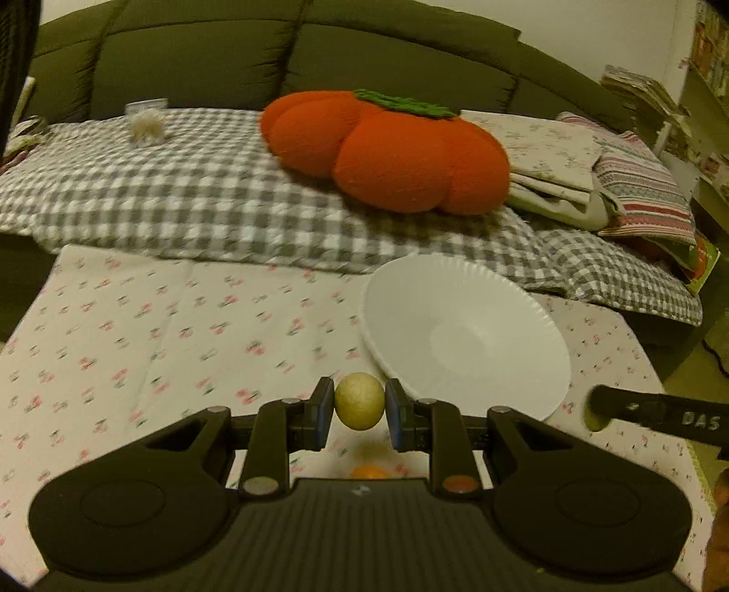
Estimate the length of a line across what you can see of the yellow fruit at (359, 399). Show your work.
True span ≈ 2.6 cm
Edge pixels: (359, 372), (359, 431)
Span in the image = 431 - 372 = 59 px
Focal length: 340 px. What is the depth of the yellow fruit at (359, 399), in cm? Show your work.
Distance = focal length · true span / span in the image = 340 · 2.6 / 59 = 15.0 cm
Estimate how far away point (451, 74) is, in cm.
68.9
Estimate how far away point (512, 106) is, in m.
0.74
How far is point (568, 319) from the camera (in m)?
0.39
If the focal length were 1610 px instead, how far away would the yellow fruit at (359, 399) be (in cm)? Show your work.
Distance = focal length · true span / span in the image = 1610 · 2.6 / 59 = 70.9 cm
